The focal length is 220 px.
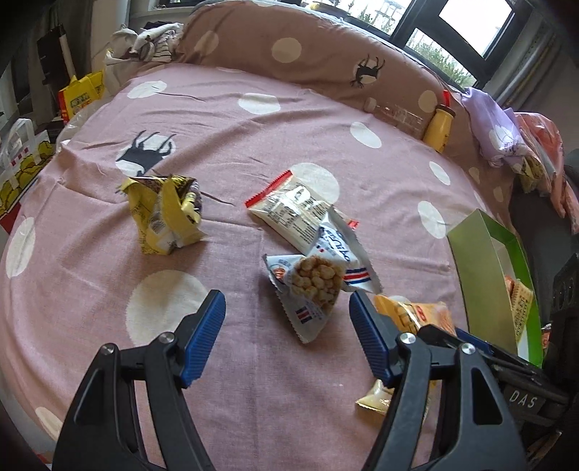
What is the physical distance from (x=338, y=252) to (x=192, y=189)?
0.114m

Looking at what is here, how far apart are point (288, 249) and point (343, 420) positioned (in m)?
0.155

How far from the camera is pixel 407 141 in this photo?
0.418m

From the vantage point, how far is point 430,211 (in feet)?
0.995

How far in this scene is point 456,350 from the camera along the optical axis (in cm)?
6.4

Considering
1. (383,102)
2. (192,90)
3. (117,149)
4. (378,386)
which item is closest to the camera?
(378,386)

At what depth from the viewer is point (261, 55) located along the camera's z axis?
384mm

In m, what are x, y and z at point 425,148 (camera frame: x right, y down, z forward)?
(0.334, -0.217, 0.442)

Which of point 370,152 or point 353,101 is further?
point 353,101

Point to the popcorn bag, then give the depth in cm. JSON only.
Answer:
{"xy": [311, 286], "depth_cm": 14.7}

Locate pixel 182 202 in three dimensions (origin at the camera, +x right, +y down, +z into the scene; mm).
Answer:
(-72, -23, 136)

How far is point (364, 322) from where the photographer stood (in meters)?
0.090

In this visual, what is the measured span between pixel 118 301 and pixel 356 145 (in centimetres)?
36.6

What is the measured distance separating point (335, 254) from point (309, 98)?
0.359m

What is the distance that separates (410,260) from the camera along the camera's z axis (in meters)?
0.234

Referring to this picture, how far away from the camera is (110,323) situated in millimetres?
112

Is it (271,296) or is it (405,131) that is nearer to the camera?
(271,296)

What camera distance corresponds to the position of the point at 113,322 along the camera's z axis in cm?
11.4
